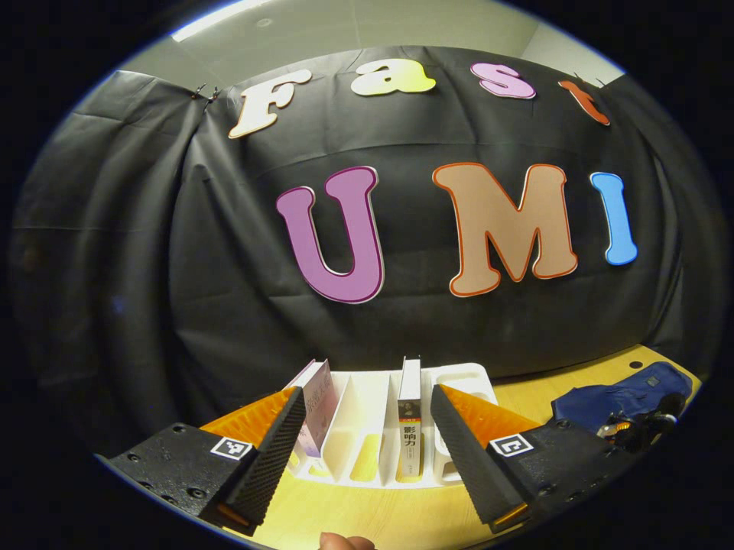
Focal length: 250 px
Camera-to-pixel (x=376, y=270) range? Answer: About 440 mm
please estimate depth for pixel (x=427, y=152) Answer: About 447 mm
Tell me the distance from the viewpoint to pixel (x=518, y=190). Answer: About 419 mm
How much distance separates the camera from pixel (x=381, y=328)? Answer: About 549 mm
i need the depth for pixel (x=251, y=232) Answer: About 530 mm
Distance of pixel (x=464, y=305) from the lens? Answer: About 488 mm
